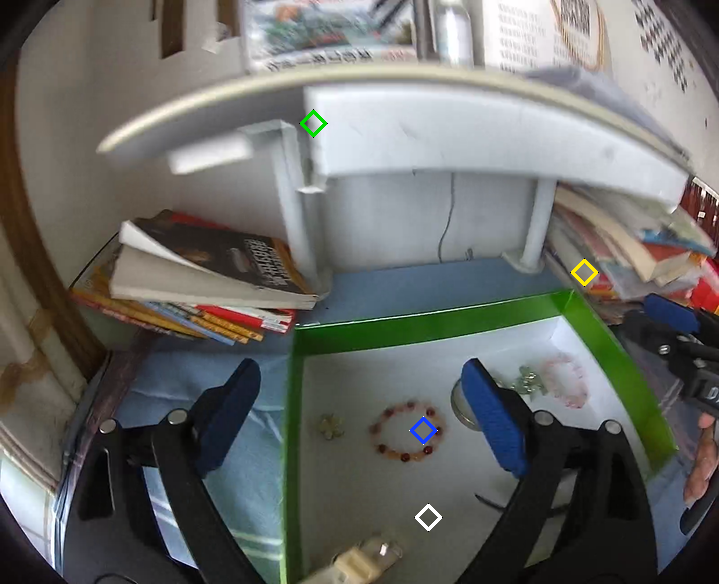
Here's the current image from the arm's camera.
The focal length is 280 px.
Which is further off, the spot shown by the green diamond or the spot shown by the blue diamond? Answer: spot shown by the blue diamond
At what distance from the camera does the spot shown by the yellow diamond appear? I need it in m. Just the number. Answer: 0.277
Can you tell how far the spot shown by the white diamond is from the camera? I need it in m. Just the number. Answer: 0.143
